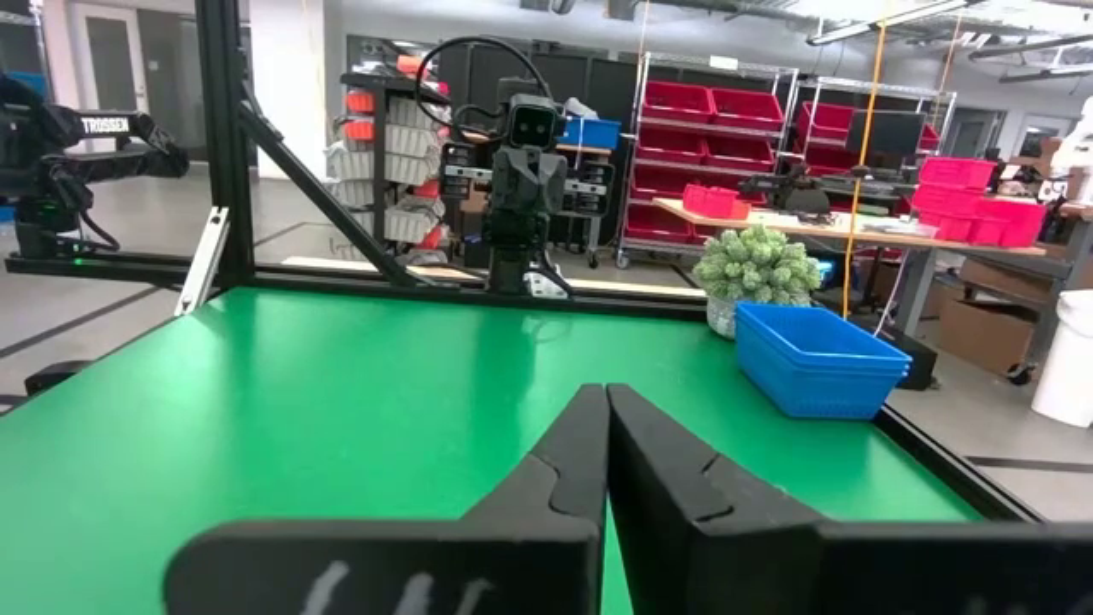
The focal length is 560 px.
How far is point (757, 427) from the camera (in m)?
0.505
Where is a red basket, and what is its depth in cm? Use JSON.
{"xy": [677, 101], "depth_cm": 446.5}
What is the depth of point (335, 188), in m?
2.734
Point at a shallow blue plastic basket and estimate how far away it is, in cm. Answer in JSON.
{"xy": [825, 369], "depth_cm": 50.3}
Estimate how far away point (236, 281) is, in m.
0.725
